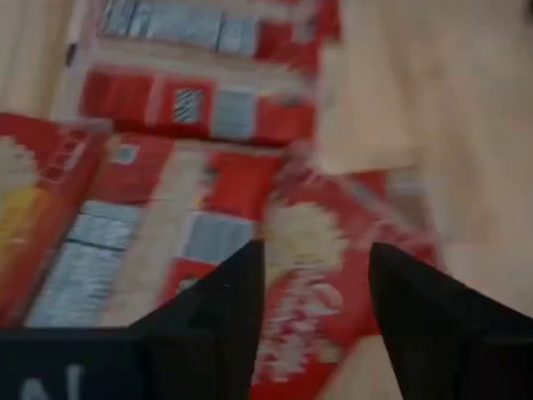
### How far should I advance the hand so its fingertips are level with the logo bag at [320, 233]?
Looks like 4.8 in.

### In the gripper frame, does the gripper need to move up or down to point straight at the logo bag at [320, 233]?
It's down in the gripper's frame.

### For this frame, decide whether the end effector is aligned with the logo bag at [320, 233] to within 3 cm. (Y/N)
N

